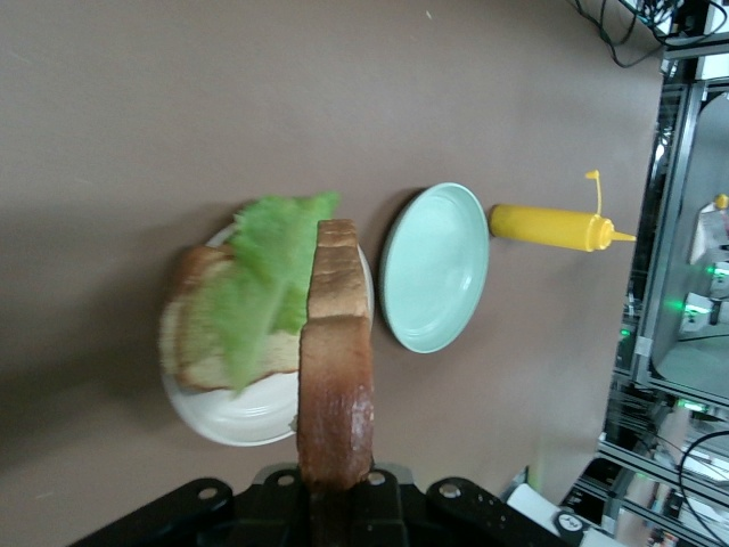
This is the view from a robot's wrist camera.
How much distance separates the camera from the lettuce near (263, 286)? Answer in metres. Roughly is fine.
0.31 m

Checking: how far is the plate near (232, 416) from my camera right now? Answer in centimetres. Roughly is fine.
36 cm

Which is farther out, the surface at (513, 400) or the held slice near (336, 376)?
the surface at (513, 400)

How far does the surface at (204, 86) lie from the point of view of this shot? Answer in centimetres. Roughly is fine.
31 cm

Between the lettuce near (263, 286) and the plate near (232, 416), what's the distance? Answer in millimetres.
126 mm

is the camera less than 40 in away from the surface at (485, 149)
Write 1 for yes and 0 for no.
1

